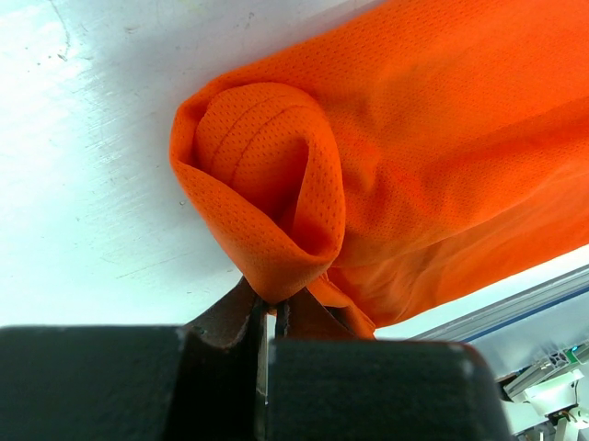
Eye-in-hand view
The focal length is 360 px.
- the spot at pixel (526, 305) z-depth (meters): 0.366
- the spot at pixel (89, 344) z-depth (meters): 0.033
- the spot at pixel (282, 141) camera range (meters): 0.092
- the spot at pixel (82, 54) depth (meters): 0.079
- distance camera to the spot at pixel (540, 253) (meters): 0.231
- the spot at pixel (488, 84) z distance from camera (meters): 0.119
